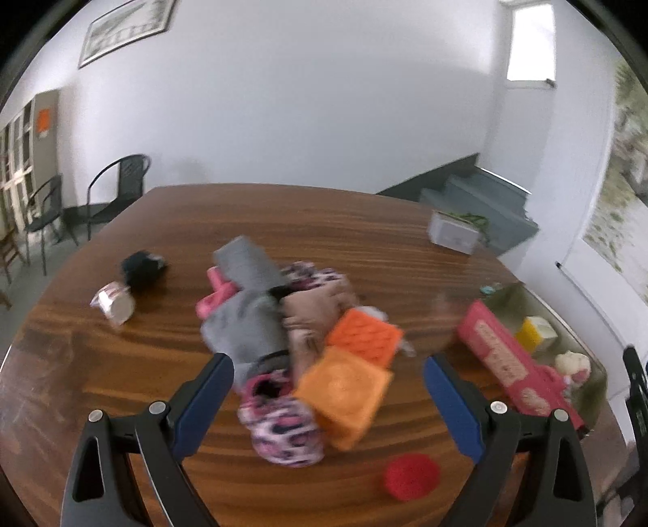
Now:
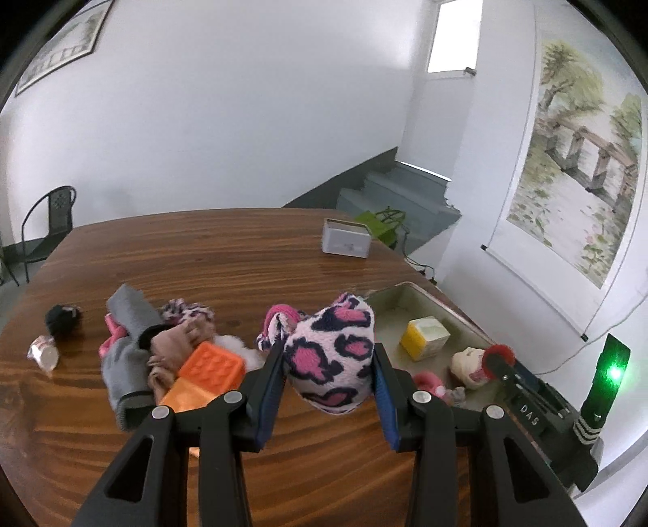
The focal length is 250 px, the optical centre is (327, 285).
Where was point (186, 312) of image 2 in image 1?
[320, 276]
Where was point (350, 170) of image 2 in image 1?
[432, 170]
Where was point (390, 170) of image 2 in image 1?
[471, 175]
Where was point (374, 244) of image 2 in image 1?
[477, 243]
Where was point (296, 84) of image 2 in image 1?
[382, 78]
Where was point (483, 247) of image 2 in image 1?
[557, 265]
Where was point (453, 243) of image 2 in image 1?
[529, 257]
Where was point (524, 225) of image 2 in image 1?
[598, 247]
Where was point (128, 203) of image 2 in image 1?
[205, 178]
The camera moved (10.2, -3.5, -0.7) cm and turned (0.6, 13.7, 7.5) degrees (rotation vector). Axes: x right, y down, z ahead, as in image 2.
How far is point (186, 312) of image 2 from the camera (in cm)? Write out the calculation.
Same point in image 1: (320, 276)
Lens distortion: too large to triangulate
Depth by eye ≈ 27.6 cm
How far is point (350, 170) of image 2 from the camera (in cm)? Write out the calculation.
Same point in image 1: (432, 170)
Lens distortion: too large to triangulate
Depth by eye ≈ 193.4 cm
